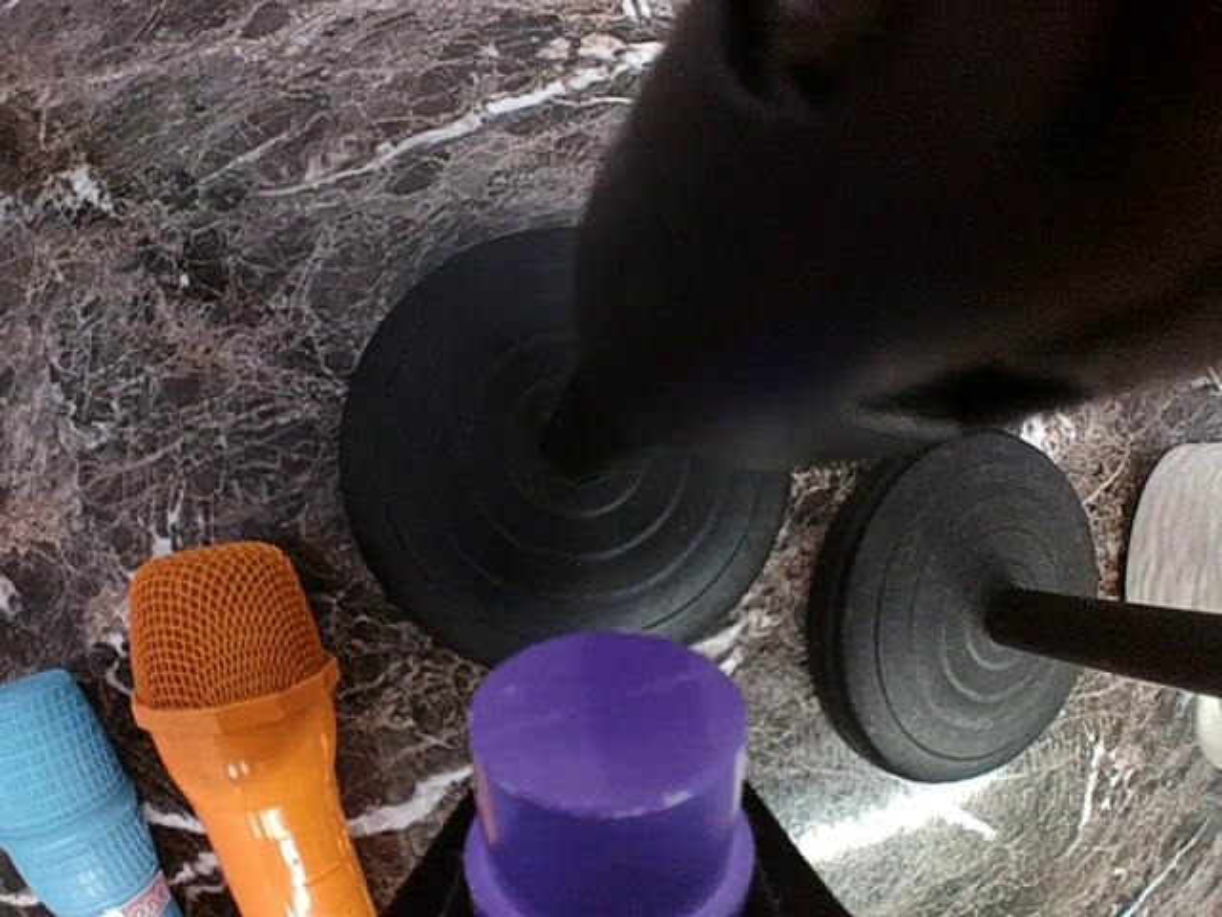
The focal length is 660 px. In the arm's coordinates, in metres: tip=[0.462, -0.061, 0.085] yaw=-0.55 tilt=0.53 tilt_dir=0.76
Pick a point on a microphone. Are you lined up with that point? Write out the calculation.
Microphone: pixel (235, 669)
Where the gripper would land: (611, 809)
Gap right in the image ≈ -0.070 m
Gap up in the image ≈ 0.016 m
Image right, in the arm's axes = (cos(yaw), sin(yaw)) = (cos(-0.55), sin(-0.55)) = (0.853, -0.523)
Image up, in the arm's axes = (-sin(yaw), cos(yaw)) = (0.523, 0.853)
Move = gap right · image right + gap up · image up = -0.070 · (0.853, -0.523) + 0.016 · (0.523, 0.853) = (-0.051, 0.050) m
Target = tip + move = (0.462, -0.061) + (-0.051, 0.050) = (0.411, -0.011) m
Length of the move = √((-0.051)² + 0.050²) = 0.071 m
Lined up (within 0.02 m)? 0.071 ≥ 0.02, so no
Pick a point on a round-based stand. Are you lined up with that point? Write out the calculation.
Round-based stand: pixel (499, 553)
Where the gripper would land: (611, 809)
Gap right in the image ≈ -0.017 m
Gap up in the image ≈ 0.039 m
Image right, in the arm's axes = (cos(yaw), sin(yaw)) = (cos(-0.55), sin(-0.55)) = (0.853, -0.523)
Image up, in the arm's axes = (-sin(yaw), cos(yaw)) = (0.523, 0.853)
Move = gap right · image right + gap up · image up = -0.017 · (0.853, -0.523) + 0.039 · (0.523, 0.853) = (0.006, 0.042) m
Target = tip + move = (0.462, -0.061) + (0.006, 0.042) = (0.468, -0.019) m
Length of the move = √(0.006² + 0.042²) = 0.042 m
Lined up (within 0.02 m)? 0.042 ≥ 0.02, so no
